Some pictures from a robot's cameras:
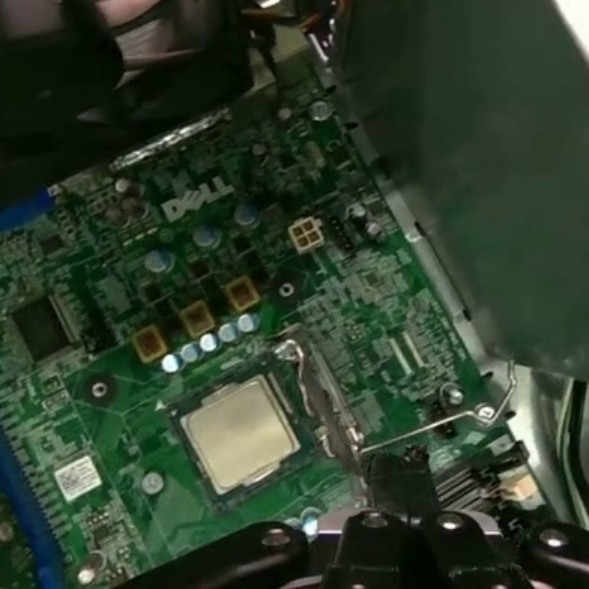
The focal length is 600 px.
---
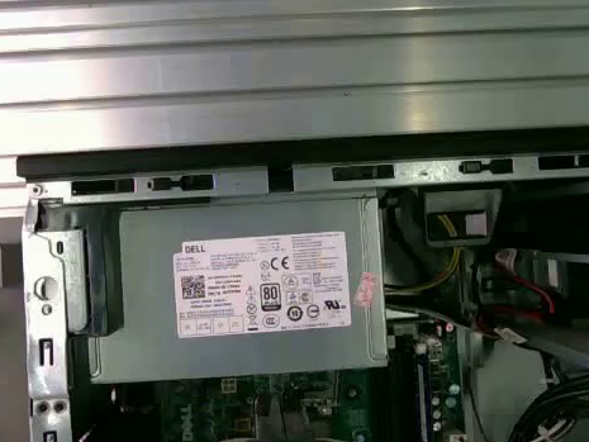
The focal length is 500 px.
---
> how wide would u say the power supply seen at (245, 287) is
7.6 centimetres
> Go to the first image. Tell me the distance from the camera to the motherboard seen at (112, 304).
21.7 centimetres
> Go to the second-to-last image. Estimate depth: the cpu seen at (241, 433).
21.1 centimetres
